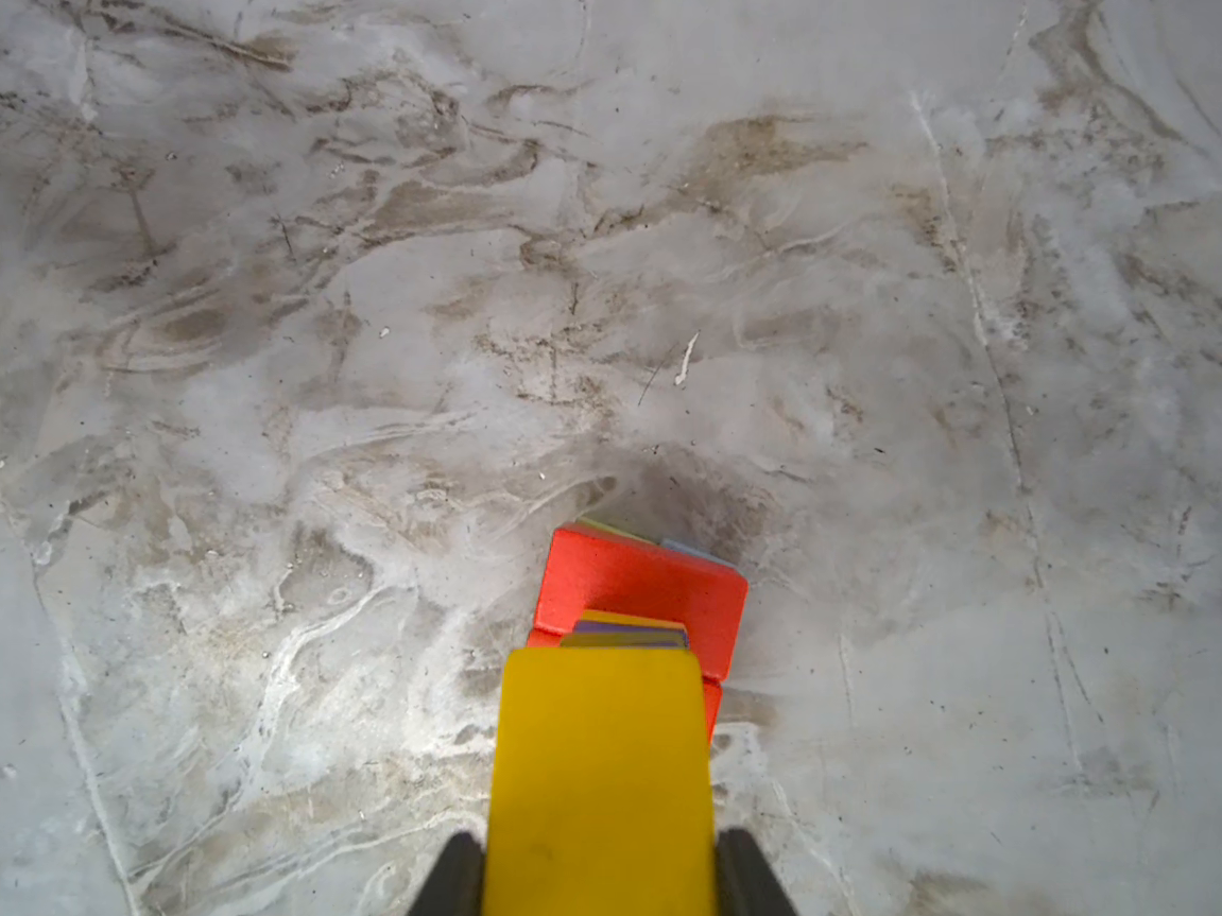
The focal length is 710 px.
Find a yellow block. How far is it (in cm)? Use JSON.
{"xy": [597, 894], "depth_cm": 8.4}
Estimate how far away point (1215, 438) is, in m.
0.245
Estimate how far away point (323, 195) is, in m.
0.265
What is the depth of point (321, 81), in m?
0.266
